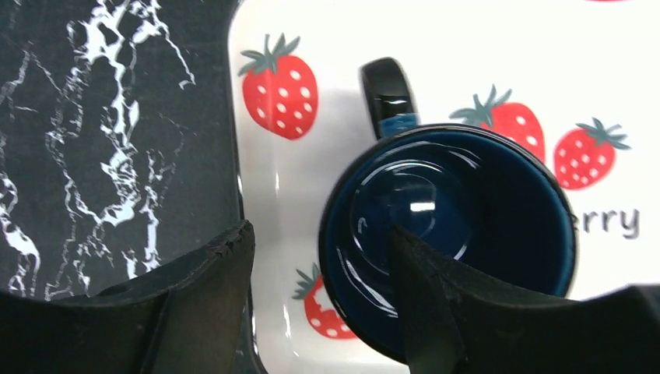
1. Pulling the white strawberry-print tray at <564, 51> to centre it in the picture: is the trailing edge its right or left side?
Right.
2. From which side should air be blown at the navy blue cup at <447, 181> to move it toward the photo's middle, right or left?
Right.
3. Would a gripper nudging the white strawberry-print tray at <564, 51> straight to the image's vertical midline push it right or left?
Left.
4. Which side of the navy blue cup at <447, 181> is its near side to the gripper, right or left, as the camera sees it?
Left.
